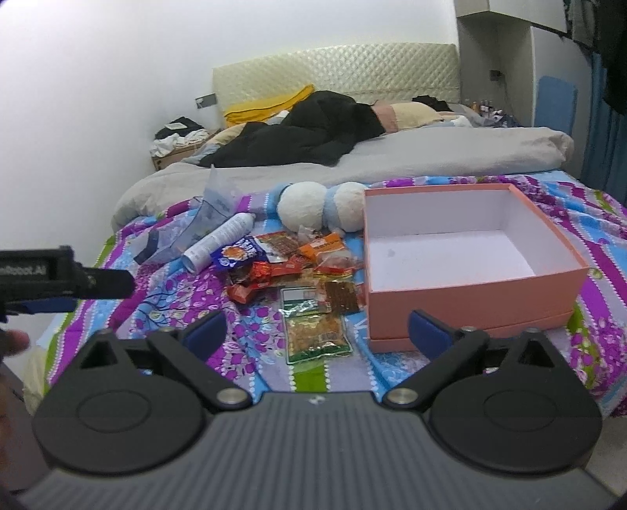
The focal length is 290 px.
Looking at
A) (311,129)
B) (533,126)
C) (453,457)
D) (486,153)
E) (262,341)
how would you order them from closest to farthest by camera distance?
(453,457) → (262,341) → (486,153) → (311,129) → (533,126)

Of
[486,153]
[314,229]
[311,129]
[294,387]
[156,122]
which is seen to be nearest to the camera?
[294,387]

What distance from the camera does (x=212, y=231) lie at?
0.665m

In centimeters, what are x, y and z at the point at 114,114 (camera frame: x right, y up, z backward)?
(-124.0, 78.2, -132.2)

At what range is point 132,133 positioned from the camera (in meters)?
1.516

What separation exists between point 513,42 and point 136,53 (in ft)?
8.875

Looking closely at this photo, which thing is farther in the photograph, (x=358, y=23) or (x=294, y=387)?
(x=358, y=23)

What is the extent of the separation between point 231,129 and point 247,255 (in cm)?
95.8

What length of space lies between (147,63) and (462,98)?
2.410 m

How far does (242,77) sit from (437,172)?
1.676 m

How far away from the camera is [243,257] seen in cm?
55.9

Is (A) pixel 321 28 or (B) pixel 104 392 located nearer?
(B) pixel 104 392

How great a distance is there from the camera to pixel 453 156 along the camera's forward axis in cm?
82.2

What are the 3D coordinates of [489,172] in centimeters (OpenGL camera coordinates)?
(54.6, 22.6, -79.5)

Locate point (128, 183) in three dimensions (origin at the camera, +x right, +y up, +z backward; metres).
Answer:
(-1.177, 0.371, -1.499)

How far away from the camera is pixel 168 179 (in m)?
0.929

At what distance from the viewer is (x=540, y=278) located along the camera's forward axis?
29.4 centimetres

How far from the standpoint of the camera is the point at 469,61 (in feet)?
5.548

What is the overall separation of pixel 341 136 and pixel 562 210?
807mm

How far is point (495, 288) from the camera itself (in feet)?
1.007

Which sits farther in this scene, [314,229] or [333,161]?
[333,161]

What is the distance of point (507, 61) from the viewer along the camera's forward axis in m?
1.539

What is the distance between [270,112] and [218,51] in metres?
0.714
